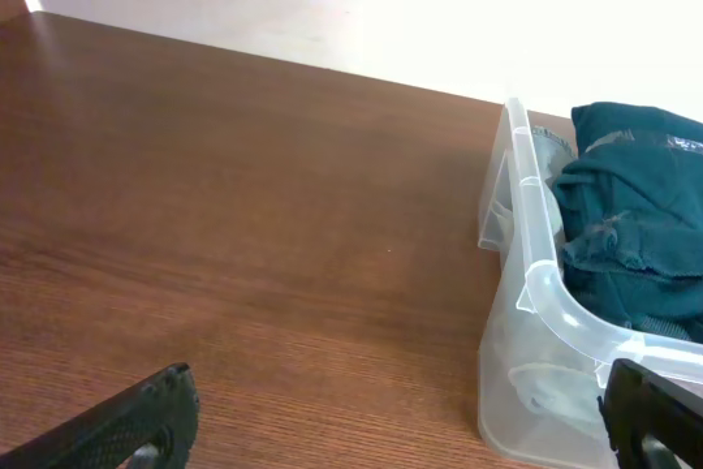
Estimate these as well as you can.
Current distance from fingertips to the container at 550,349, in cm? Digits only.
7.9

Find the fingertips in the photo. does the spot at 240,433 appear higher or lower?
lower

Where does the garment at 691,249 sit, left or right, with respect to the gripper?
right

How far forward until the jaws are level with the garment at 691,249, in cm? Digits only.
10.9

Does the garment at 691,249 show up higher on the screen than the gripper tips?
yes

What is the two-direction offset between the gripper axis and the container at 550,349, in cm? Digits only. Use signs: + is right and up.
(5.3, -3.2)

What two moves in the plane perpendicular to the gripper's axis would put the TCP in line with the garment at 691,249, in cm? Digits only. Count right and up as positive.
(13.9, -2.3)

